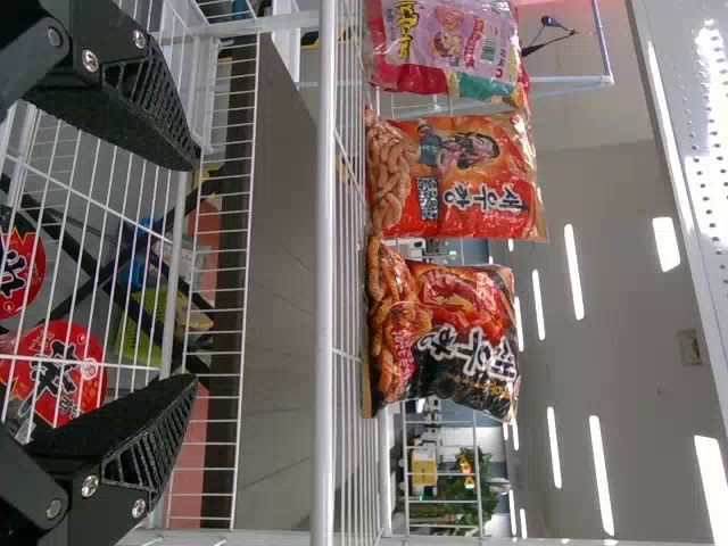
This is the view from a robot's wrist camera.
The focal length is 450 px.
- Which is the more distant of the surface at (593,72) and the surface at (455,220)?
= surface at (593,72)
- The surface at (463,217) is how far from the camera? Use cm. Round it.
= 54
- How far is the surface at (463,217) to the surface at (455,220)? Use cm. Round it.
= 1
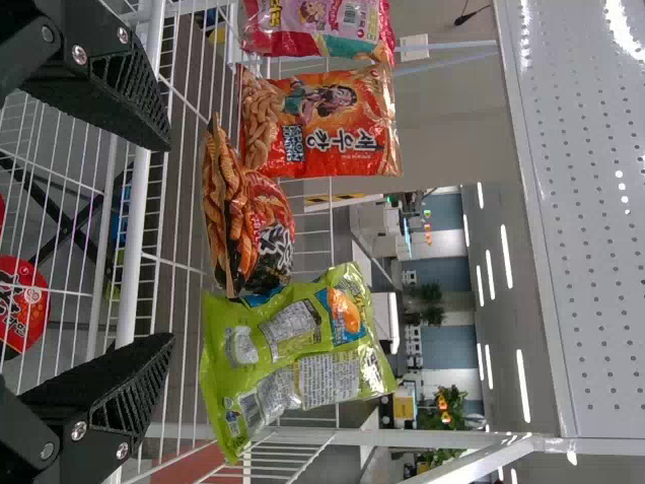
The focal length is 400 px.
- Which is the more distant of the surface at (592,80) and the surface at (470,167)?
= surface at (470,167)
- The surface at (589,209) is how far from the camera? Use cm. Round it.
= 46
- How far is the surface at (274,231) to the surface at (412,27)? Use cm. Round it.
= 163
